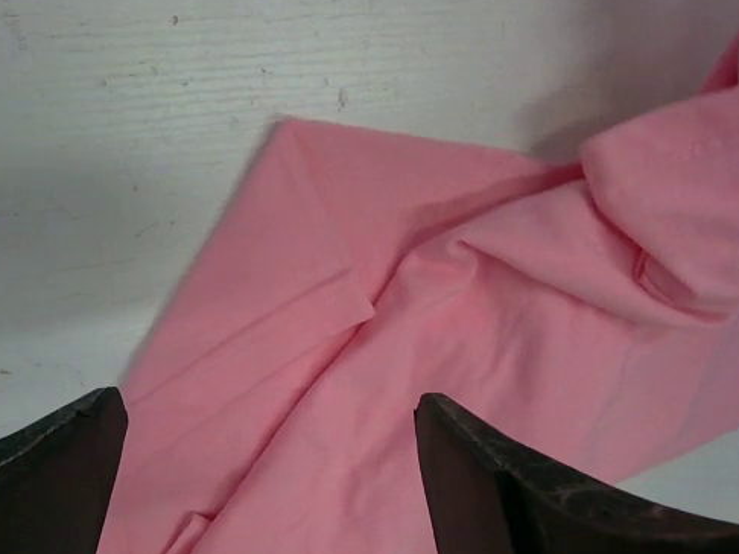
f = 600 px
Input: Whether the pink cloth at <589, 302> is to the gripper's right. True or false?
Output: True.
